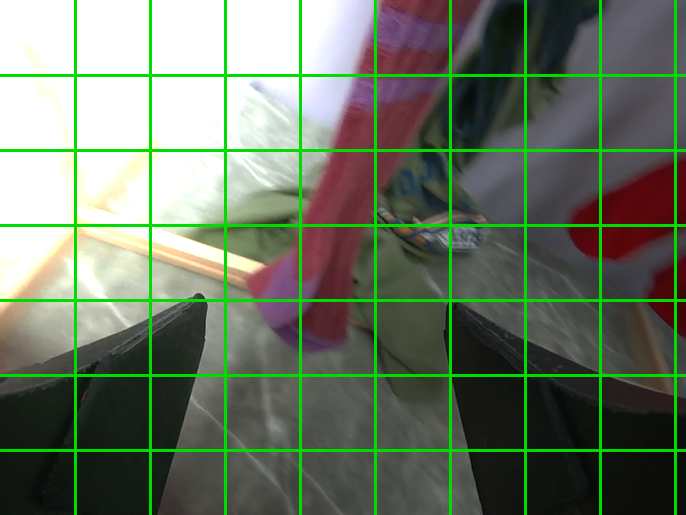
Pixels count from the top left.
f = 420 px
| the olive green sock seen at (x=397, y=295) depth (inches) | 13 |
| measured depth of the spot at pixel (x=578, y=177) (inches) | 19 |
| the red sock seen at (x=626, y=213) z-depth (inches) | 14 |
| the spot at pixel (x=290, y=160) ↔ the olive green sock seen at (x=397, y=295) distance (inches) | 10 |
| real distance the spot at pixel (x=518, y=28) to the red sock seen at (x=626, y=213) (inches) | 8 |
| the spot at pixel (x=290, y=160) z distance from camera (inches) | 20 |
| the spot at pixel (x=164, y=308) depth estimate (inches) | 14 |
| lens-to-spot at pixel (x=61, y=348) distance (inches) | 12 |
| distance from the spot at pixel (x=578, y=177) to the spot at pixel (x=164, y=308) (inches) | 18 |
